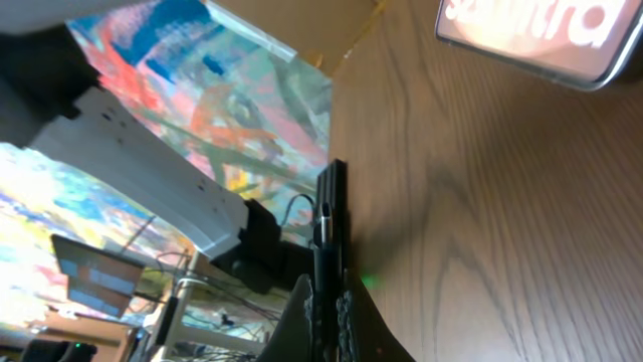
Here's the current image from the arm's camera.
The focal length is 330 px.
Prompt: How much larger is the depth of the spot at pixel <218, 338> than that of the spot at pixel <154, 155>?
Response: Around 116.8 cm

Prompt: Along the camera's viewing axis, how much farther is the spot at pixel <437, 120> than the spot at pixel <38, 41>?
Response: Around 15.3 cm

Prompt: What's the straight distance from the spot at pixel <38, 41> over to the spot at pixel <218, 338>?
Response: Around 149.2 cm

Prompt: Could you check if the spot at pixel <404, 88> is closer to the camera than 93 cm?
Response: Yes

